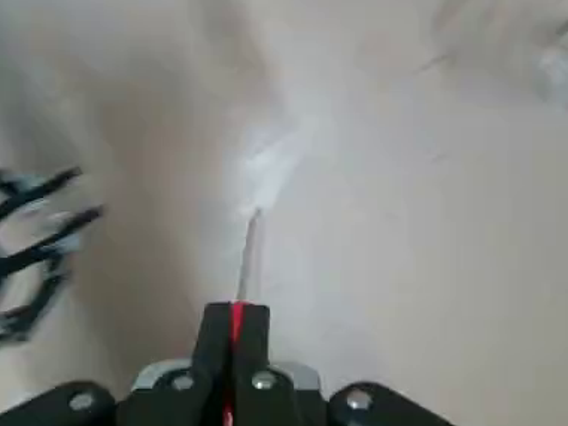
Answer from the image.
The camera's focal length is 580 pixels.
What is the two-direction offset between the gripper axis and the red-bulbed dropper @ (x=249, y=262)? left by 13 mm, down by 107 mm
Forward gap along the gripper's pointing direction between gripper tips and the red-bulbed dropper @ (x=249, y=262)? 352 mm
